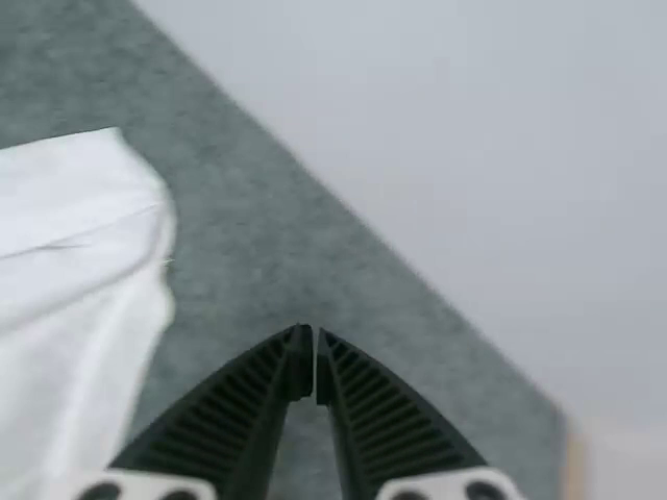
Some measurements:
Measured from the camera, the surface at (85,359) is 21.4 centimeters away.
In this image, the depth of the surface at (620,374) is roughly 40.0 centimeters.
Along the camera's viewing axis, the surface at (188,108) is 28.3 centimeters out.
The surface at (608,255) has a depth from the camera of 30.9 centimeters.
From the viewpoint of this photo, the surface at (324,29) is 26.7 centimeters away.
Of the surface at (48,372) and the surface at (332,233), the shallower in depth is the surface at (48,372).
